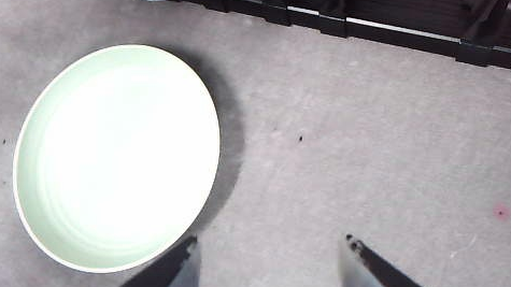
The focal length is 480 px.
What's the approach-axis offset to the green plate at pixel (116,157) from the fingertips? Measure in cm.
approximately 29.8 centimetres
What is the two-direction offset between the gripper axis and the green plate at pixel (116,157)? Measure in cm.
left by 14.6 centimetres, then down by 9.1 centimetres
